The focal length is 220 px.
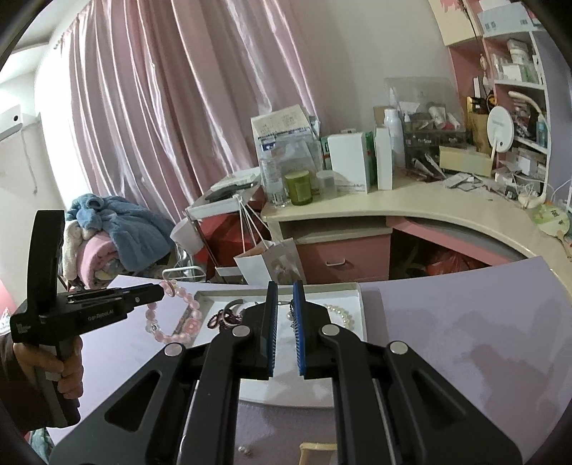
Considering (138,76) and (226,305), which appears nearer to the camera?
(226,305)

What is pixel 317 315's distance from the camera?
8.8 centimetres

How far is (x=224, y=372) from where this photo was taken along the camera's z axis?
5.3 cm

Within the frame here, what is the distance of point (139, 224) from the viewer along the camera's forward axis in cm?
98.9

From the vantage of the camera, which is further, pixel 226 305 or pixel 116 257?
pixel 116 257

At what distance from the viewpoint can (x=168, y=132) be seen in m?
0.845

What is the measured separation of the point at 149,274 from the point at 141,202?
487mm

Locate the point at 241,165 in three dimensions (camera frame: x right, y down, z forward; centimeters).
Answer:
(-19.8, -30.1, 94.8)

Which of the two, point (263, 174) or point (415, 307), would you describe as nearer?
point (415, 307)

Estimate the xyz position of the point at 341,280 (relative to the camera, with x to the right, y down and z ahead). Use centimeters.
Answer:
(20.3, 17.5, 77.4)

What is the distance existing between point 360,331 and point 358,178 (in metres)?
0.493

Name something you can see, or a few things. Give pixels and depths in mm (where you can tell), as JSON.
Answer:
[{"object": "curtain", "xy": [150, 107], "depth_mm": 811}, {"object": "pink bead bracelet", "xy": [172, 317]}]

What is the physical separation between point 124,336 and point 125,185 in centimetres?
116.9

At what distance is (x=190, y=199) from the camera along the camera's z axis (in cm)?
104.7

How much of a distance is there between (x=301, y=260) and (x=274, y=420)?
0.573m

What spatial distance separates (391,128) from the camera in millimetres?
684

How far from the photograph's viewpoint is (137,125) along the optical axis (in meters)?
0.883

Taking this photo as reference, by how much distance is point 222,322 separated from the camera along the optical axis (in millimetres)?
336
